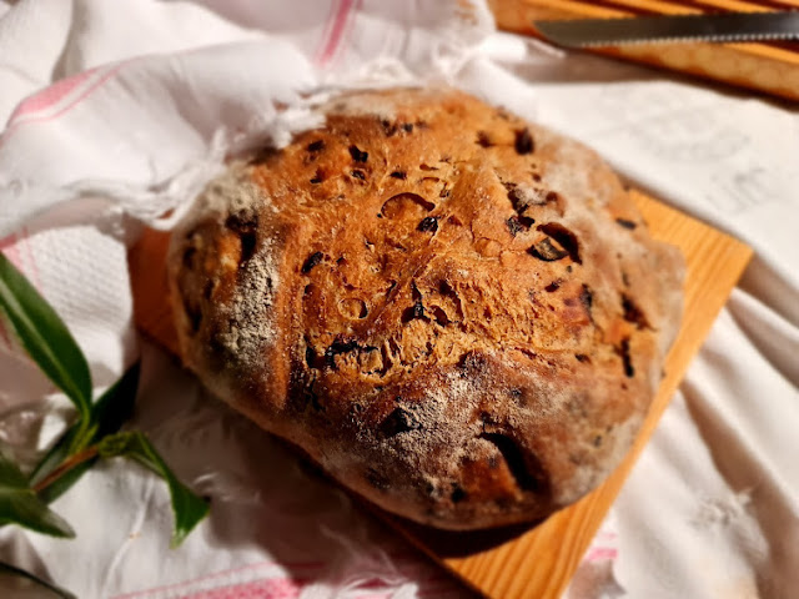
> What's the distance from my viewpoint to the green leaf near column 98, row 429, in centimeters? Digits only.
44.8
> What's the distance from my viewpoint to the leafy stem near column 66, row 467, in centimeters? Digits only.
44.7
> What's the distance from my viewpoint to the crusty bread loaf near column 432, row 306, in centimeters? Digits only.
37.3
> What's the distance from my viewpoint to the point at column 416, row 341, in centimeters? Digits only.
37.0
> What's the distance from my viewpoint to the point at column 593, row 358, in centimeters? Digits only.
38.0
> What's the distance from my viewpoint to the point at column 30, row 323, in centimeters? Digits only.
41.2
